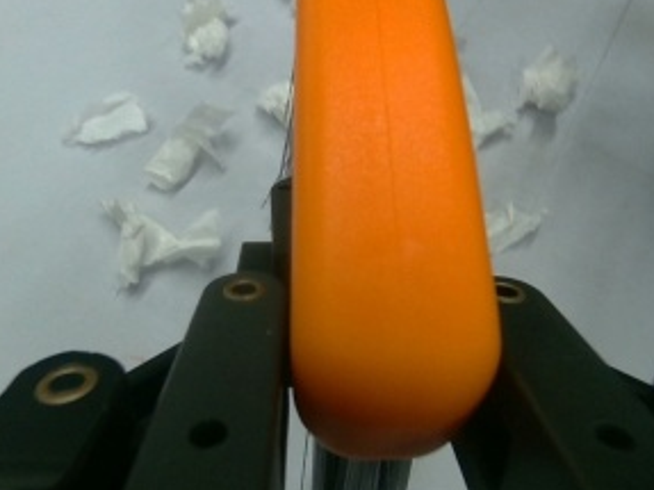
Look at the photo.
width (the paper scrap located at column 112, row 121) (cm) = 3.7
the paper scrap located at column 112, row 121 or the brush handle farther away = paper scrap
